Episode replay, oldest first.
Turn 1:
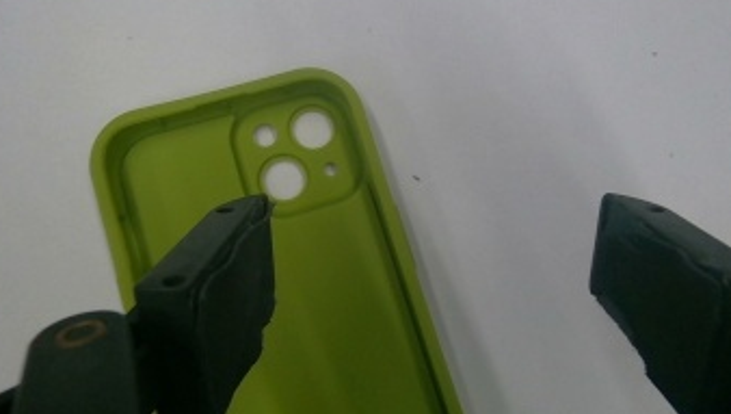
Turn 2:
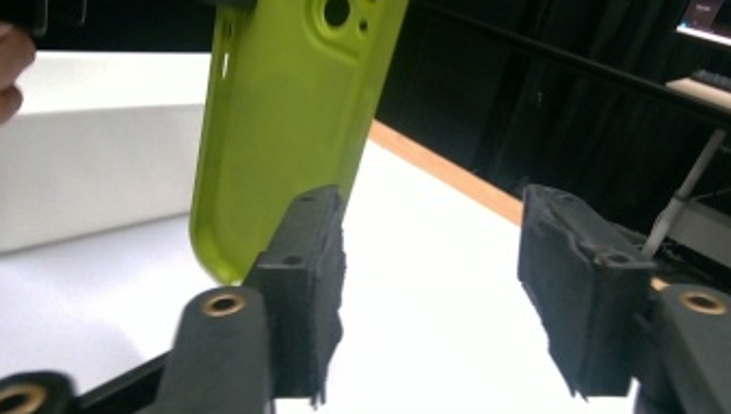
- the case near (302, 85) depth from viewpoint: 16.8 cm.
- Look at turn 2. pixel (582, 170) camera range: 204.7 cm.
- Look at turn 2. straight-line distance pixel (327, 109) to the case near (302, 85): 1.5 cm.
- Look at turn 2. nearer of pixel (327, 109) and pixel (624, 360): Pixel (624, 360).
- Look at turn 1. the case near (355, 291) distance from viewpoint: 14.2 cm.
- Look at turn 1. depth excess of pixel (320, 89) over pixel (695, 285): 8.0 cm.
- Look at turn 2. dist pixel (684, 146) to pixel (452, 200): 175.1 cm.
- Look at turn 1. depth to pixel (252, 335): 8.5 cm.
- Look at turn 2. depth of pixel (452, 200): 48.3 cm.
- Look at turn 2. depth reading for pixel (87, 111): 27.7 cm.
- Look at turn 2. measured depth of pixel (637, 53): 177.0 cm.
